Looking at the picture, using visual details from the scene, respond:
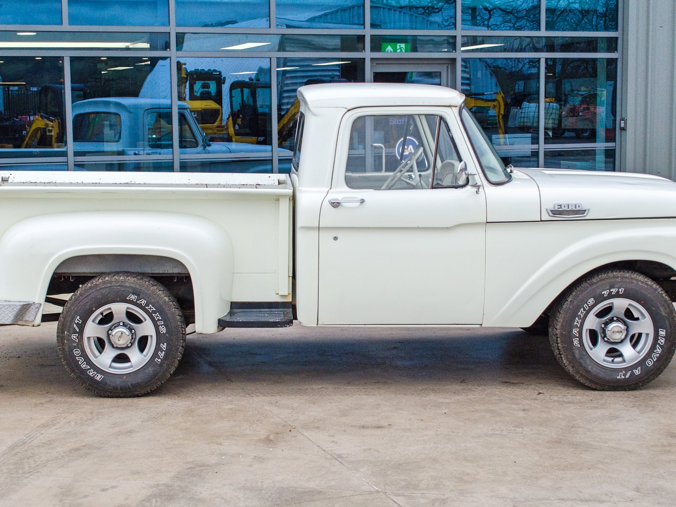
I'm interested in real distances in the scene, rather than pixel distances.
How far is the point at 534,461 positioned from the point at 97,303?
285cm

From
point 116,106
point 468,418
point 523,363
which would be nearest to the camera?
point 468,418

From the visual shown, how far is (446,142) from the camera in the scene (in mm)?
5465

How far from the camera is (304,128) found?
569 centimetres

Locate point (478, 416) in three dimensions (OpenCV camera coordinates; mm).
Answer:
(868, 1005, 5169)

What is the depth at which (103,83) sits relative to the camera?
976cm

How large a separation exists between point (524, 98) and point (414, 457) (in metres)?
7.62

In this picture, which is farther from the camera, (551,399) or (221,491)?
(551,399)

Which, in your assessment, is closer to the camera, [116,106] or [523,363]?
[523,363]

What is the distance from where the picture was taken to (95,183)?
18.9 ft

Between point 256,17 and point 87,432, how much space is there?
21.6 feet

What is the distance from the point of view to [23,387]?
5839 millimetres

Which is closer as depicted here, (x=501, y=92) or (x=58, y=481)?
(x=58, y=481)

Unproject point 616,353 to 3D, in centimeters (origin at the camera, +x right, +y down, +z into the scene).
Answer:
(186, 66, 558)

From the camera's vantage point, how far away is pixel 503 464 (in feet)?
14.4

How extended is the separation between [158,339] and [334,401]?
4.00ft

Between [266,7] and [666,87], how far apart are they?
5.35 meters

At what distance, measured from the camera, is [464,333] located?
753cm

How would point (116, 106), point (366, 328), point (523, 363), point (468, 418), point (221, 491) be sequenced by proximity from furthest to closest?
point (116, 106) > point (366, 328) > point (523, 363) > point (468, 418) > point (221, 491)

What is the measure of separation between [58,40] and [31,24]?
0.33 meters

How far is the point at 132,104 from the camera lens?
9.91 metres

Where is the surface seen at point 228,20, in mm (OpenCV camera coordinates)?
(-1323, -2814, 10086)

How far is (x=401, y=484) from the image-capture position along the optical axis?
4139 mm
